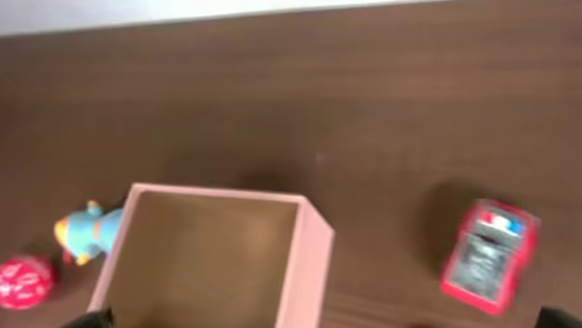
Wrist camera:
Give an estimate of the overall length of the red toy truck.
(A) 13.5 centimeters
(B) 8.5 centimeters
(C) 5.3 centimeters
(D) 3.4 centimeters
B
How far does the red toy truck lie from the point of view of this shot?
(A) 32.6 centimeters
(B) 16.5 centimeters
A
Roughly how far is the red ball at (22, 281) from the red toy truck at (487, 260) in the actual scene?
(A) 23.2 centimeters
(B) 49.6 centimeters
B
